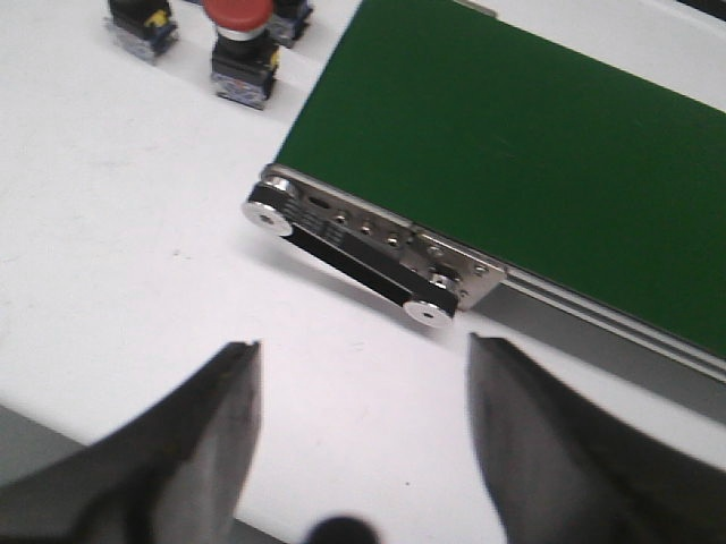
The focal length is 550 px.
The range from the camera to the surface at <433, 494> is 29.2 centimeters.
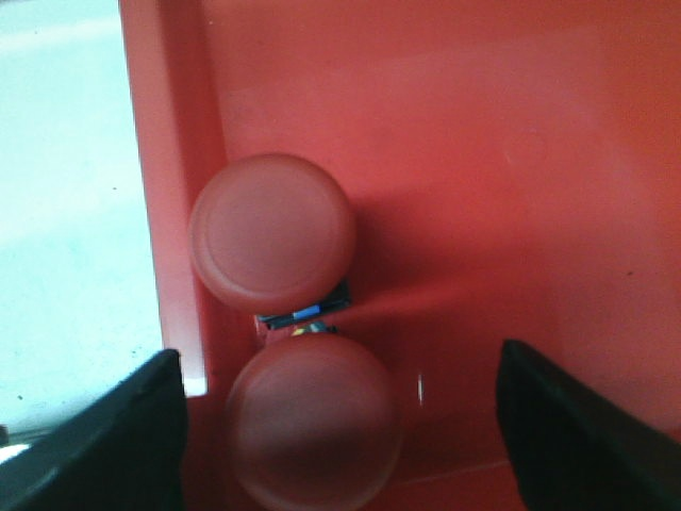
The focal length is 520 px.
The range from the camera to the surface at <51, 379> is 18.6 centimeters.
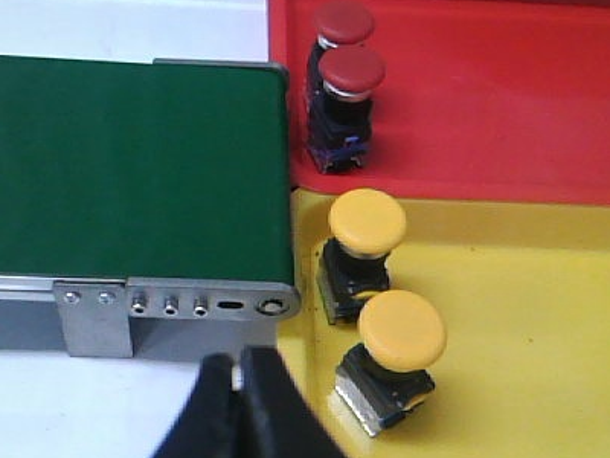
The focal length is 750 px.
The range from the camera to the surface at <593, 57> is 57.4 centimeters.
